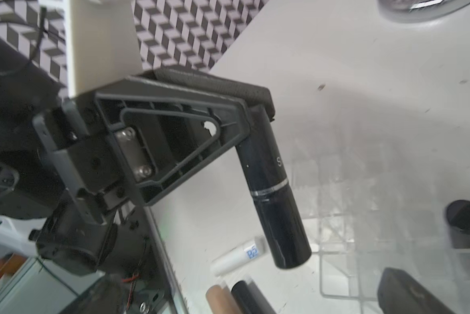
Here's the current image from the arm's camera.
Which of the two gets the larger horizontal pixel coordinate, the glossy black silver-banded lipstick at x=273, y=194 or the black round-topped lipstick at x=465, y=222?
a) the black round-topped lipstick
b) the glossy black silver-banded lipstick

a

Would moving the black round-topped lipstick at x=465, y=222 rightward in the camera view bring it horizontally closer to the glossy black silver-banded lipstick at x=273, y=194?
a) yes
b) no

b

